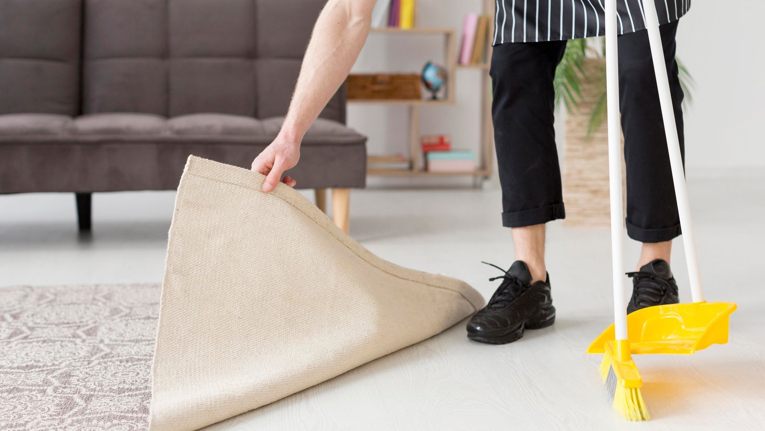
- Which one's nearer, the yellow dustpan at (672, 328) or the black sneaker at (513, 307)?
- the yellow dustpan
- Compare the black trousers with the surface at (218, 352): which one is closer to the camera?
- the surface at (218, 352)
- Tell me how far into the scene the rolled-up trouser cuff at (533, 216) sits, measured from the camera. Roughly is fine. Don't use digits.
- two hundred sixty-seven centimetres
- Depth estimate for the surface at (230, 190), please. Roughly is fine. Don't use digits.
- two hundred twenty-seven centimetres
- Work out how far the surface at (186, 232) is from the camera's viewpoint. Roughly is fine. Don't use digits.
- two hundred twenty-two centimetres
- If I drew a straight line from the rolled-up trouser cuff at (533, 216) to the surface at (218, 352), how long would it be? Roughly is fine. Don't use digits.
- ninety centimetres
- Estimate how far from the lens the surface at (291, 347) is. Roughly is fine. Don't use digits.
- two hundred twenty-eight centimetres
